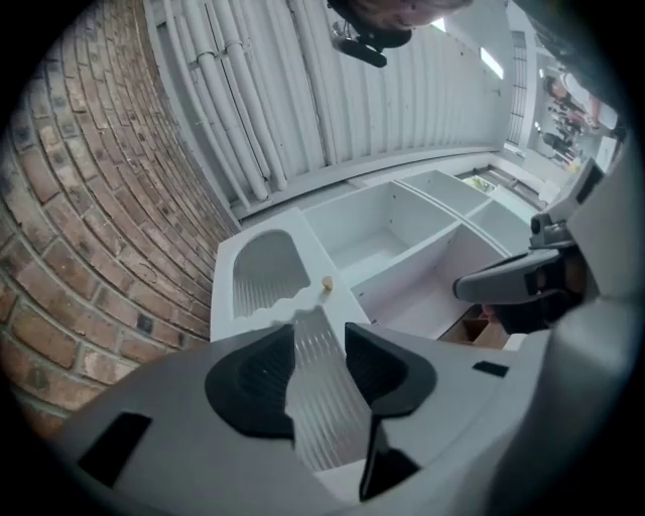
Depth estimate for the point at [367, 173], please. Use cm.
around 137.0 cm
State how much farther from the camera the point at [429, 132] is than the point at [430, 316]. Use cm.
around 100.9 cm
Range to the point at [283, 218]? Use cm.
around 45.5 cm
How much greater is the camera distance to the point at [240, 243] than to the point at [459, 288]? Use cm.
around 30.7 cm
